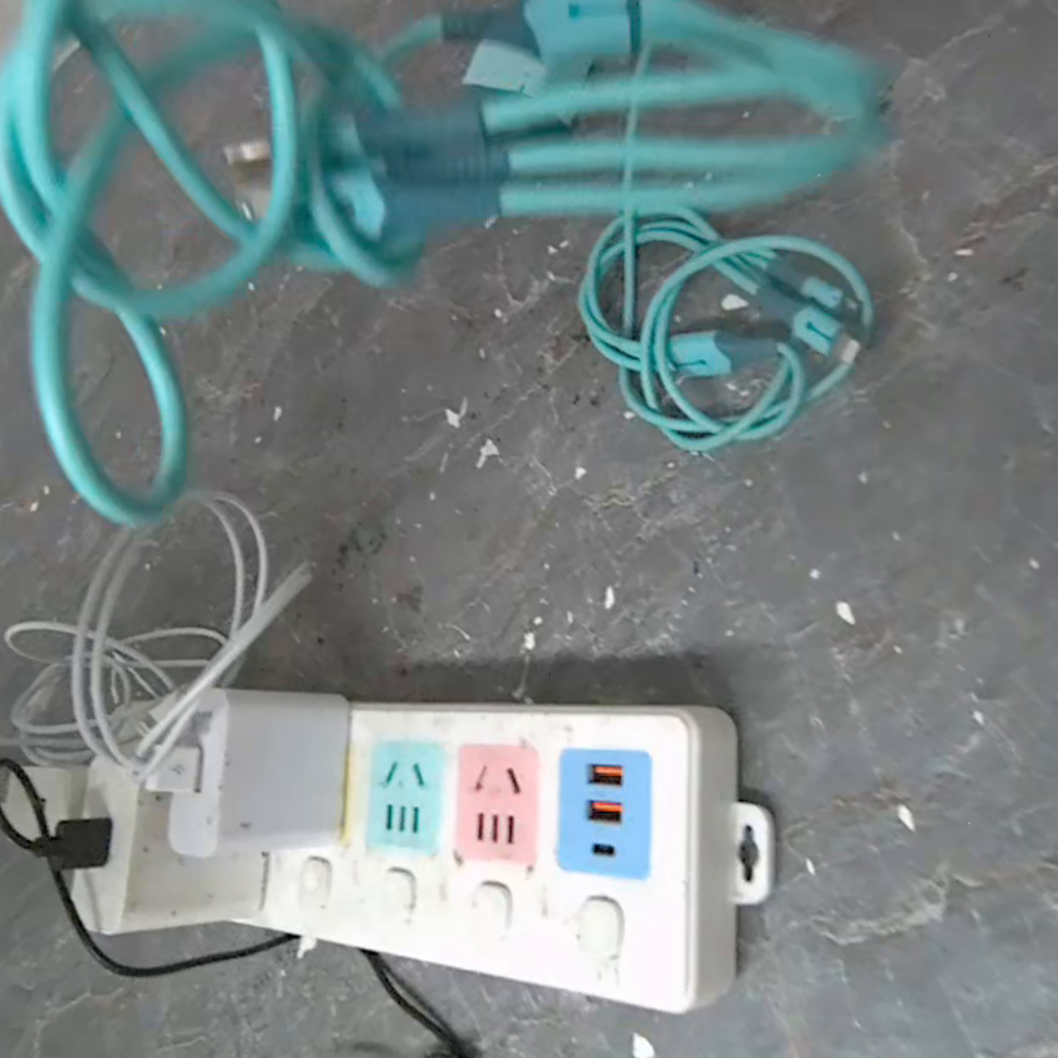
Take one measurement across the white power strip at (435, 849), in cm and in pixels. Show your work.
Physical span ≈ 21.8 cm
Edges: (112, 838), (774, 862)
Apparent span = √((774 − 112)² + (862 − 838)²) = 662 px
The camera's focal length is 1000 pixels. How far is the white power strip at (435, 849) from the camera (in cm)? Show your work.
Distance from the camera = focal length × physical span ÷ apparent span = 1000 × 21.8 ÷ 662 = 32.9 cm
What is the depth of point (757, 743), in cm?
30.8
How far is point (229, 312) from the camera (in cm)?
49.5
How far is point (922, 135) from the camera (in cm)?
30.5
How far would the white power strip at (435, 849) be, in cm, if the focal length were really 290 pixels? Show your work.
Distance from the camera = focal length × physical span ÷ apparent span = 290 × 21.8 ÷ 662 = 9.5 cm
